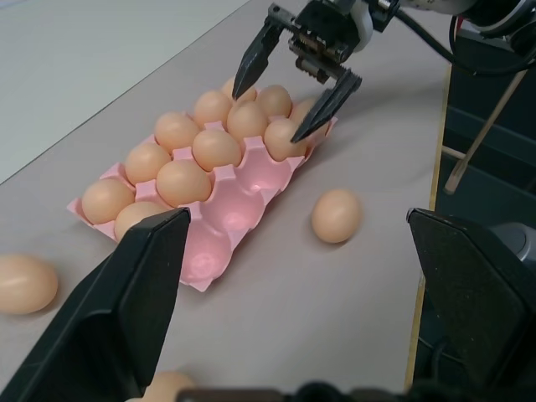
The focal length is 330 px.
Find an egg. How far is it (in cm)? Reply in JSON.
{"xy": [28, 280], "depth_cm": 21.6}
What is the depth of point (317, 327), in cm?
22.2
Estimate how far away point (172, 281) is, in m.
0.086
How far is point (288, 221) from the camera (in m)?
0.280
